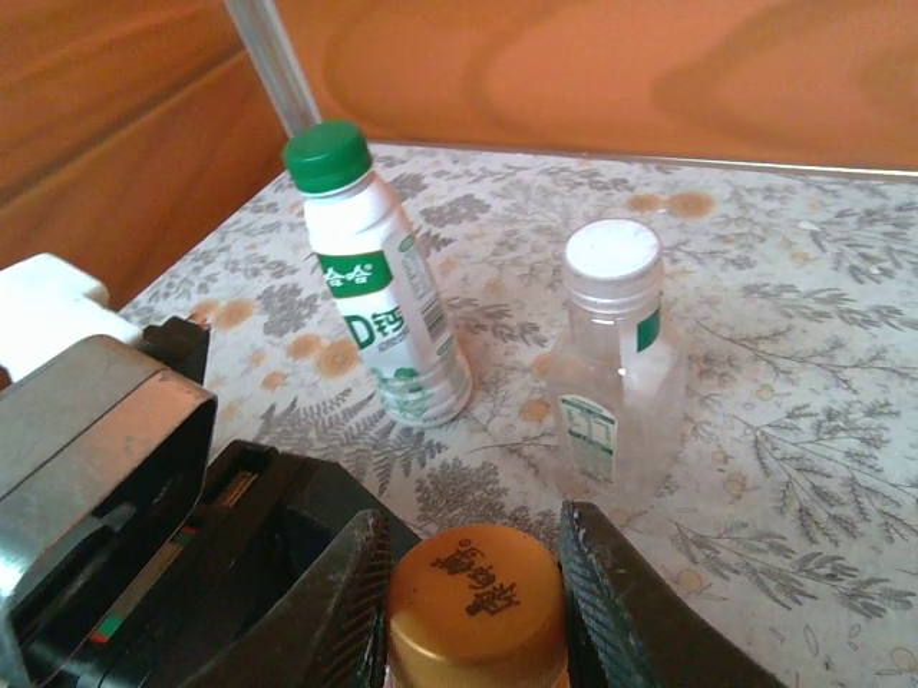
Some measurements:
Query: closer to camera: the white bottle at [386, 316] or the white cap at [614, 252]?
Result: The white cap
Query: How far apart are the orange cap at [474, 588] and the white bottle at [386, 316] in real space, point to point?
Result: 23.3 centimeters
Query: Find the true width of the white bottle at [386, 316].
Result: 5.4 centimeters
